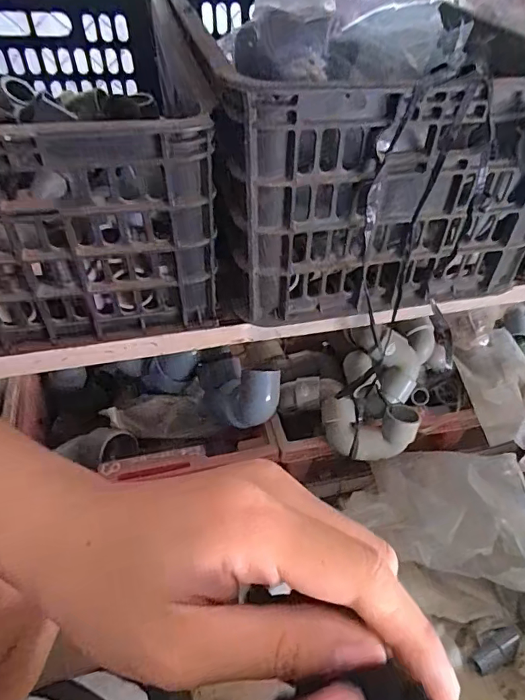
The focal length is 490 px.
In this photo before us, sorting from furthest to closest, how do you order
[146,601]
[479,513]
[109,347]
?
[479,513] > [109,347] > [146,601]

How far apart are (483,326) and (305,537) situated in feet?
2.266

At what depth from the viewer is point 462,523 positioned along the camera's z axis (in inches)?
23.68

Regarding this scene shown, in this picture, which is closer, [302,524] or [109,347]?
[302,524]

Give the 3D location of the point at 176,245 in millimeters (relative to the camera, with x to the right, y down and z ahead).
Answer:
(-67, -82, 405)

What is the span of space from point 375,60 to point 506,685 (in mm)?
707

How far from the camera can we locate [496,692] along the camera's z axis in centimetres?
55.7

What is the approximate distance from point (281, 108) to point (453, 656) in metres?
0.650

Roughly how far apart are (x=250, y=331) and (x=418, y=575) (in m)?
0.395

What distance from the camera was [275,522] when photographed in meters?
0.132

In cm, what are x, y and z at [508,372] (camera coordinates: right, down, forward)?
(37.4, 3.6, 70.6)

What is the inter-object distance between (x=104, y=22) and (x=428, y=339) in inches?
22.86

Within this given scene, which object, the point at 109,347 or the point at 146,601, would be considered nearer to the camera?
the point at 146,601

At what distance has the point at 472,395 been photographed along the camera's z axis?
722 millimetres

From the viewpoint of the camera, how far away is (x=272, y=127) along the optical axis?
0.344 metres

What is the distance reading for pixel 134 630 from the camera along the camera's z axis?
0.434 feet

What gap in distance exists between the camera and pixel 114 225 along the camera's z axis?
1.319ft

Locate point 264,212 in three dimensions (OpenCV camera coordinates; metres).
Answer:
(0.003, -0.105, 0.388)

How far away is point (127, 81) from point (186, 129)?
17.46 inches

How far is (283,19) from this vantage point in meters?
0.392

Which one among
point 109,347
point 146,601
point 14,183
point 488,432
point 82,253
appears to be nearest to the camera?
point 146,601

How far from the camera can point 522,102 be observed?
1.213 ft

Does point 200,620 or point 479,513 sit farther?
point 479,513
